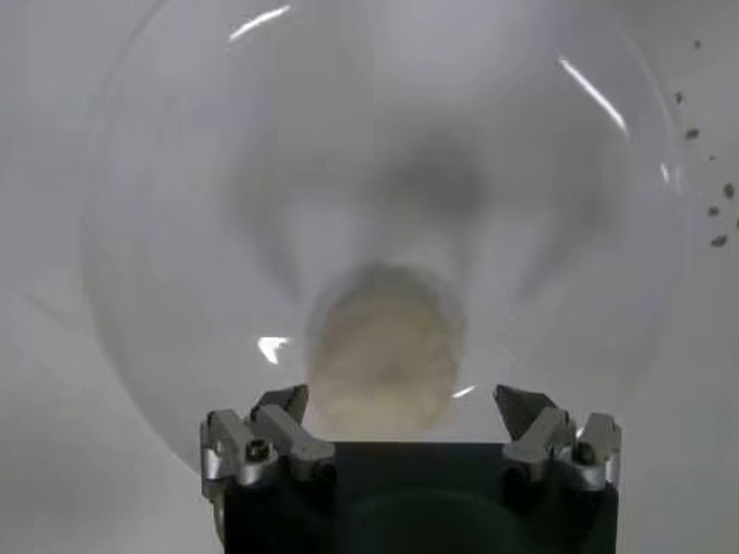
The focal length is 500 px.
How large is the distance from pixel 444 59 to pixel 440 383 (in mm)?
179

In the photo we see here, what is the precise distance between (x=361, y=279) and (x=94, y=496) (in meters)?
0.199

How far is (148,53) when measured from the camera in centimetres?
24.9

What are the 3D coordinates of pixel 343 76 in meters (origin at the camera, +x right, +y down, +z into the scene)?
(-0.014, -0.108, 0.269)

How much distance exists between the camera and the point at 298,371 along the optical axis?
0.285m

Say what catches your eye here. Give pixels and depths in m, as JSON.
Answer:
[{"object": "baozi", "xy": [383, 347], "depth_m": 0.283}]

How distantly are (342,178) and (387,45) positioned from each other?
0.074 metres

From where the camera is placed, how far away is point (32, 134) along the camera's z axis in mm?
275

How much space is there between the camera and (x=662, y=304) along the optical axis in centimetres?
27.9

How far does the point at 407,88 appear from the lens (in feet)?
0.891

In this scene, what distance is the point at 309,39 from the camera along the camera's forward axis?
0.865 ft

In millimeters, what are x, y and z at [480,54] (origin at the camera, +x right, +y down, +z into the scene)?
(60, -119, 268)

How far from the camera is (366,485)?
0.470 feet

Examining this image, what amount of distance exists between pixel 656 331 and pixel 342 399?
184 mm

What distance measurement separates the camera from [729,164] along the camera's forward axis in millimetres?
284
